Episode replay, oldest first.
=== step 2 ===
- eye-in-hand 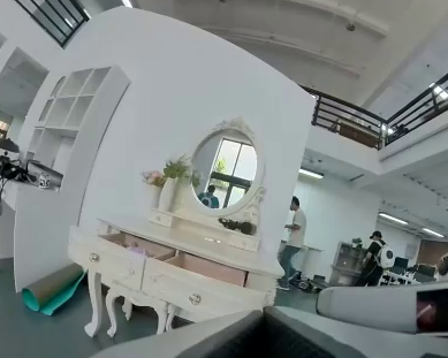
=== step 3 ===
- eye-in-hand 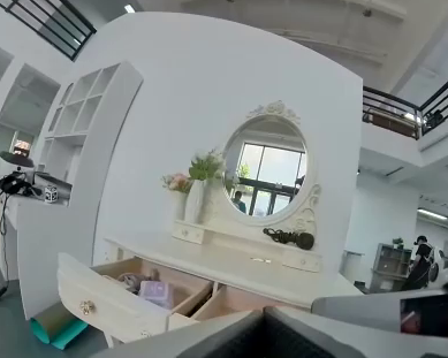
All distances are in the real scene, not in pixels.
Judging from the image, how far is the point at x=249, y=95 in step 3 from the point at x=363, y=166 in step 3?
about 3.17 metres
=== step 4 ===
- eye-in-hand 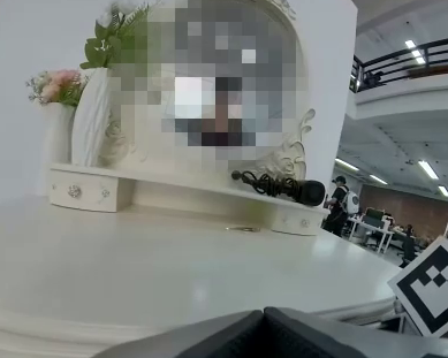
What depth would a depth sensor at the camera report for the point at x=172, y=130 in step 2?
about 1.36 metres
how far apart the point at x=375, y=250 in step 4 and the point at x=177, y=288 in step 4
about 5.21 metres
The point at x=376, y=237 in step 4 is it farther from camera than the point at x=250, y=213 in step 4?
yes
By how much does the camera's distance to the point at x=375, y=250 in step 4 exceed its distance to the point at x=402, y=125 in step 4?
about 1.13 metres
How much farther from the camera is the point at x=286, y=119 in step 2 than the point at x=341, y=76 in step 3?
0.30 metres
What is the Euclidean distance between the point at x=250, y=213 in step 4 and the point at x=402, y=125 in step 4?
about 3.43 metres
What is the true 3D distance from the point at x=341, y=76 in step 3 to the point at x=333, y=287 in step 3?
about 1.26 metres
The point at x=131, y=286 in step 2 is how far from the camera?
about 0.50 metres
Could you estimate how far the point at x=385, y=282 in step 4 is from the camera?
about 0.20 metres
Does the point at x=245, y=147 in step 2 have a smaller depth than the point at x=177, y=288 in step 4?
no
